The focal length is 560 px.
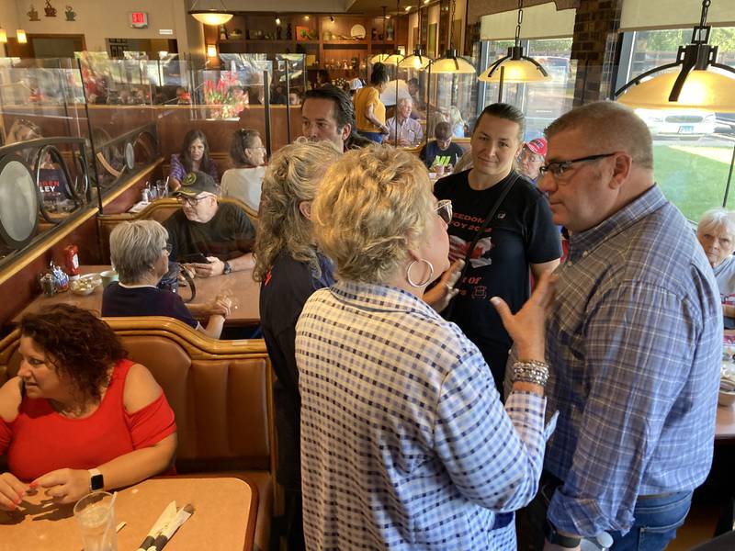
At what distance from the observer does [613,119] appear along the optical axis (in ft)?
3.76

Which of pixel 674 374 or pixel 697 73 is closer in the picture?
pixel 674 374

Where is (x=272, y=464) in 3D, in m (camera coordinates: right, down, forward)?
(-0.34, 0.67, 1.97)

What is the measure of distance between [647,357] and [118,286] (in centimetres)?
186

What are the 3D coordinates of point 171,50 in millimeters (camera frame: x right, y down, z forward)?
(-4211, -4823, 11969)

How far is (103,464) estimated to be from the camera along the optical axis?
4.98ft

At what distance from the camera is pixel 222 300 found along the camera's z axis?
2.47 metres

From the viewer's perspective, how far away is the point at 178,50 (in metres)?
11.9

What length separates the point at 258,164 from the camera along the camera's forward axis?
13.8 ft

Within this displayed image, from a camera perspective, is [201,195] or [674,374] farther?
[201,195]

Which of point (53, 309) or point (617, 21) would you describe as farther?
point (617, 21)

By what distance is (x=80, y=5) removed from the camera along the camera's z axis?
36.9 ft

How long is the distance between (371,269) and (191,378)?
3.76 ft

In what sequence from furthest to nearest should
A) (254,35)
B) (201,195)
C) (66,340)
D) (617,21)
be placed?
(254,35) > (617,21) > (201,195) > (66,340)

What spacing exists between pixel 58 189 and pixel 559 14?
428 centimetres

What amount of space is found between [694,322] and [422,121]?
285 inches

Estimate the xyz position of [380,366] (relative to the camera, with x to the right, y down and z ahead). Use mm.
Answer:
(21, 143, 873)

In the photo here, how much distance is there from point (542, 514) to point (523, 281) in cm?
85

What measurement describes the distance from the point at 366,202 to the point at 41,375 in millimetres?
1090

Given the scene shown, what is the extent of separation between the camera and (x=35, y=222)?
285 centimetres

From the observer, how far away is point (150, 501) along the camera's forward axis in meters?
1.41

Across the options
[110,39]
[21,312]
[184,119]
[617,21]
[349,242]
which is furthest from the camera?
[110,39]

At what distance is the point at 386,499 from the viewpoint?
0.96 meters
